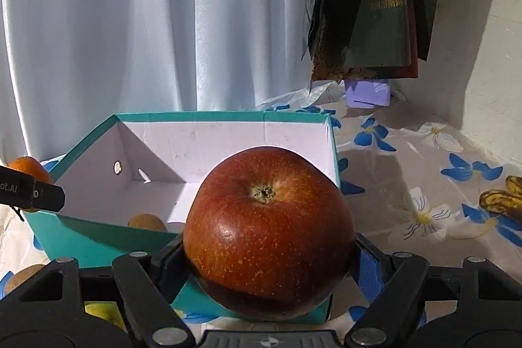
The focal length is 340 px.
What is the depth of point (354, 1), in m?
0.405
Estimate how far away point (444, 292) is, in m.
0.080
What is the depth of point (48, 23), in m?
0.434
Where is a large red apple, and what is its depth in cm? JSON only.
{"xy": [267, 231], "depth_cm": 9.8}
